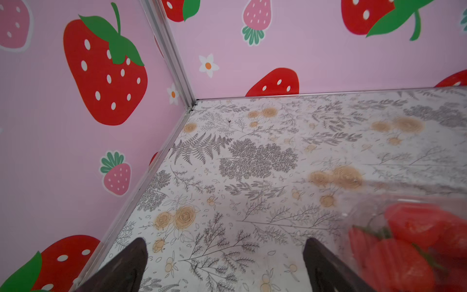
How far am I from the colourful sticker at pixel column 106, row 65, measured at the fingertips? Write numbers in words.
Thirty-nine centimetres
Would moving the gripper 2 centimetres in its pointing direction leave it still before the small fruit box at pixel column 404, row 236? Write 1 for yes and 0 for no.
1
Should you shift left or right to be lined up with the small fruit box at pixel column 404, row 236?
Right
